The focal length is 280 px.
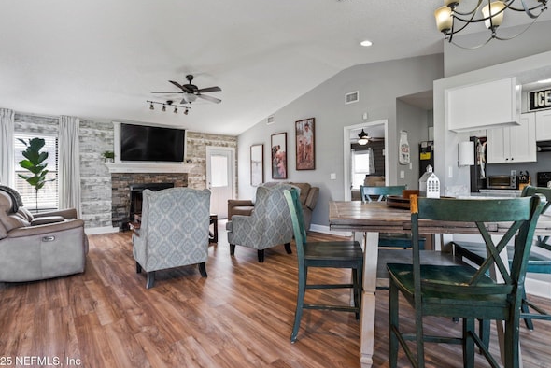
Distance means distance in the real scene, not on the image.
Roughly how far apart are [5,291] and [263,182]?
5.11 meters

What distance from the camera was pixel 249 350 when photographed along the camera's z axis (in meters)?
1.81

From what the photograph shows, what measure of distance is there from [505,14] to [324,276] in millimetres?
3269

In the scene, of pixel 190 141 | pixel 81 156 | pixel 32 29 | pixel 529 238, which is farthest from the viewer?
pixel 190 141

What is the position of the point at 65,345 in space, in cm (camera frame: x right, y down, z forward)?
(-142, 109, 189)

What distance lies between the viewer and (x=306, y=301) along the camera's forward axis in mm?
2538

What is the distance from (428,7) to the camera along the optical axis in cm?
283

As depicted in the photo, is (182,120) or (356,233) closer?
(356,233)

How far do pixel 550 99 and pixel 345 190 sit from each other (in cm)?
323

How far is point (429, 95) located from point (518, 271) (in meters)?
3.91

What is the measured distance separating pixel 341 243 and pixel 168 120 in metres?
5.59

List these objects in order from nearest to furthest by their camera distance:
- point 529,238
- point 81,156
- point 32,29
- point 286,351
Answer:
point 529,238 < point 286,351 < point 32,29 < point 81,156

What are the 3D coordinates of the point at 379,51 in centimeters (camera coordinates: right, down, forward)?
(156, -198, 411)

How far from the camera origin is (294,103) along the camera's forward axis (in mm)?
6236

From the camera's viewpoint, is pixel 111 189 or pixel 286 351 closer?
pixel 286 351

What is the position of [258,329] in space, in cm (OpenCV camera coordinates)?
(-13, 107, 207)

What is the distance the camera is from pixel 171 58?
13.0 feet

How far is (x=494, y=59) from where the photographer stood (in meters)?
2.96

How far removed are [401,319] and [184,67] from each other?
430 centimetres

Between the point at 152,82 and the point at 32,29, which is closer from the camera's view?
the point at 32,29

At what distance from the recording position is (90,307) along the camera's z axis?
2446 mm

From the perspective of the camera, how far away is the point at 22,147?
17.6ft

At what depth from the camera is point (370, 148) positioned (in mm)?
8420
